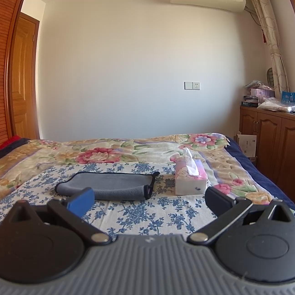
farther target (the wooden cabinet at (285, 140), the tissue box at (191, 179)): the wooden cabinet
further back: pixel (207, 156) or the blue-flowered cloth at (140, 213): pixel (207, 156)
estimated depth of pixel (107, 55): 157.9 centimeters
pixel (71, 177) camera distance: 53.7 centimeters
